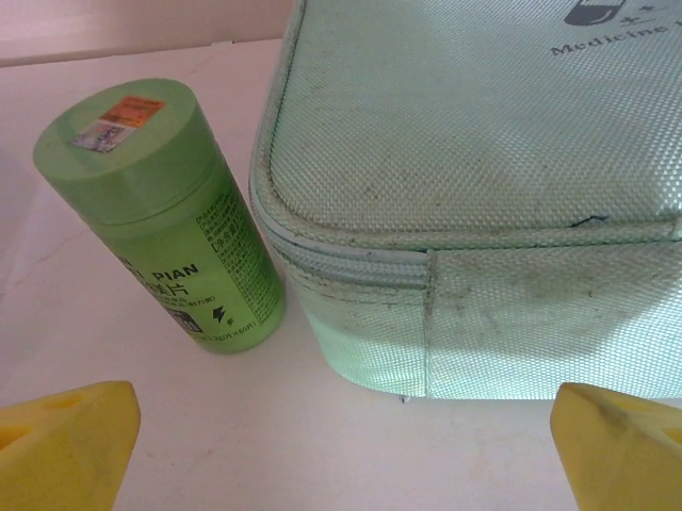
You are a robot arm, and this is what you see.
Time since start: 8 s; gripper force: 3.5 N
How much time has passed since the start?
8 s
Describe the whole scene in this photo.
A green lidded bottle with dark printing stands on a pale surface next to a light green zippered case. The case has the word "Medicine" printed on top and shows some dirt marks. Two yellow gripper fingers are visible at the bottom corners.
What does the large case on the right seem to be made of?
It seems to be made of woven fabric.
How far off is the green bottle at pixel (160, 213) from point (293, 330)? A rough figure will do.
0.09 m
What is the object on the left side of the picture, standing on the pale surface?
A green bottle with a lid
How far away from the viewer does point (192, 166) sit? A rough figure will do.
0.12 m
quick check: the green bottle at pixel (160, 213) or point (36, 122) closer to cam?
the green bottle at pixel (160, 213)
